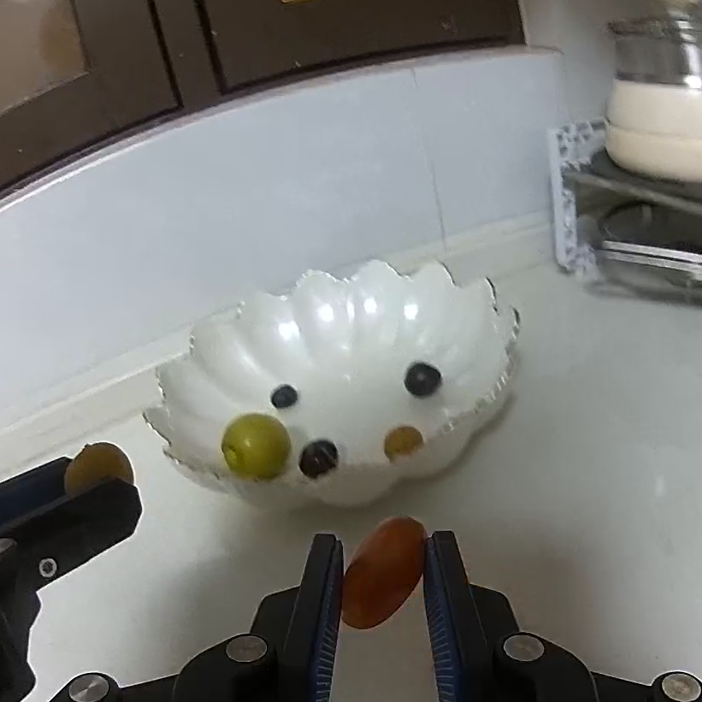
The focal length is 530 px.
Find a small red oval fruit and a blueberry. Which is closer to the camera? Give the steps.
Small red oval fruit: at (381, 575), depth: about 11.9 cm
Blueberry: at (424, 379), depth: about 40.3 cm
Comparison: 11.9 < 40.3
Closer: small red oval fruit
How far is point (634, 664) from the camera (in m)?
0.219
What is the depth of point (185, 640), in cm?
28.2
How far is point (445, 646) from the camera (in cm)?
8.5
